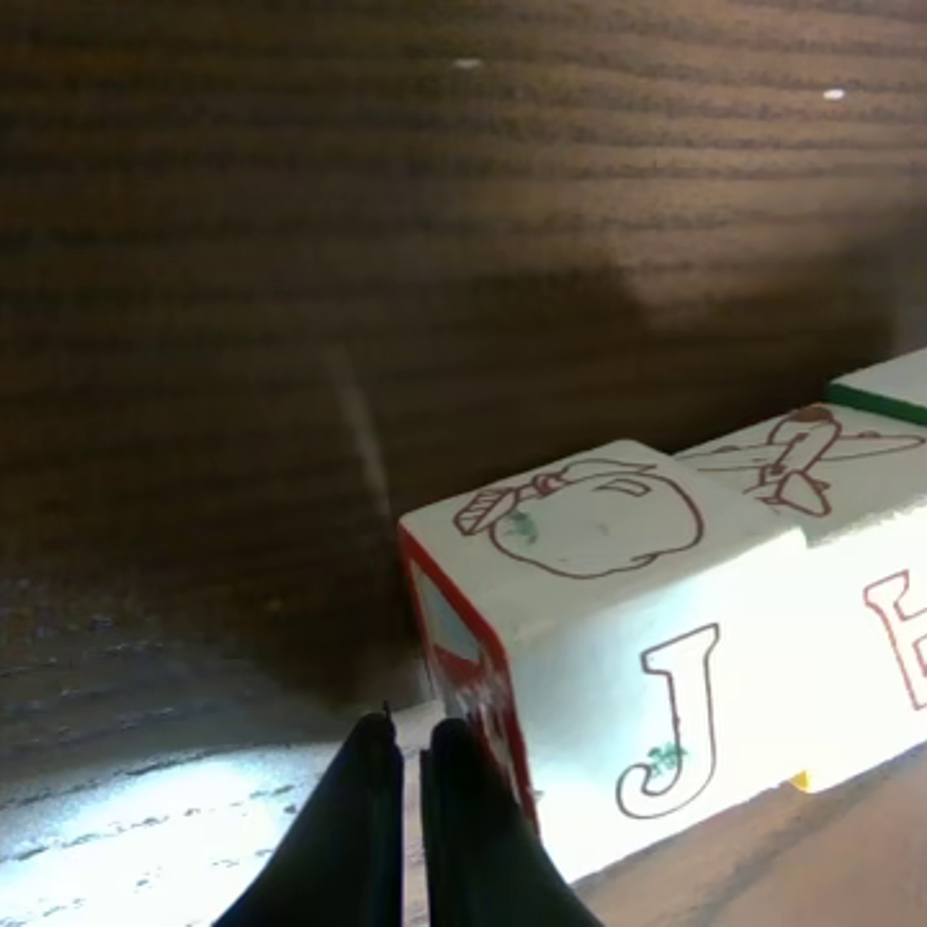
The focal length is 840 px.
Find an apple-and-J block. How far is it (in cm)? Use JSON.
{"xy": [722, 616], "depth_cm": 7.4}
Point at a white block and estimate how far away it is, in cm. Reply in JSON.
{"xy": [905, 498], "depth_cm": 8.0}
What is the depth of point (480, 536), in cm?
8.5
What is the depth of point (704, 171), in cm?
9.6
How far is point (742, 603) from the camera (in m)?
0.075
